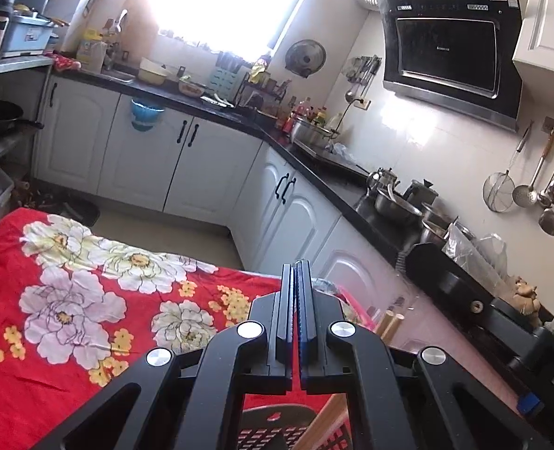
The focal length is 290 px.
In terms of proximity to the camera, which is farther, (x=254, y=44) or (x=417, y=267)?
(x=254, y=44)

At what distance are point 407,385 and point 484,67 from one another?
129.8cm

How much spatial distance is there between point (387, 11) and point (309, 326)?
1.719 metres

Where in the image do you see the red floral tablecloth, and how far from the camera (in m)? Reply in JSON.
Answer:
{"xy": [57, 329], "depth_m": 0.283}

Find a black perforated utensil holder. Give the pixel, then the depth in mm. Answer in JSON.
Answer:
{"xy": [272, 437], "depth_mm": 228}

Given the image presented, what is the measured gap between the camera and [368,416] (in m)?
0.048

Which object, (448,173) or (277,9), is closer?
(448,173)

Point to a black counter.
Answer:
(338, 183)

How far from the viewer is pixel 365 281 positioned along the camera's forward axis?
2.549 feet

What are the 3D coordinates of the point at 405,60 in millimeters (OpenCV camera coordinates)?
(692, -884, 1260)

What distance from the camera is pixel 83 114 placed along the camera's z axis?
1.131m

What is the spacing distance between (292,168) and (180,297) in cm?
90.9

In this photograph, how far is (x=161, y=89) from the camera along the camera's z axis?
1420 mm

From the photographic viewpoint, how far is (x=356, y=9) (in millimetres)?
1750

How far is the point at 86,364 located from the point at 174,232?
1.365 metres

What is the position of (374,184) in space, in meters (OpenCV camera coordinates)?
(0.368, -0.152, 1.047)

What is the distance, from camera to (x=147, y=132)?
130.1cm

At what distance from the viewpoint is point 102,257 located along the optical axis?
1.406 feet

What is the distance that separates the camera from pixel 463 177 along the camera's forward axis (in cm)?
105.4
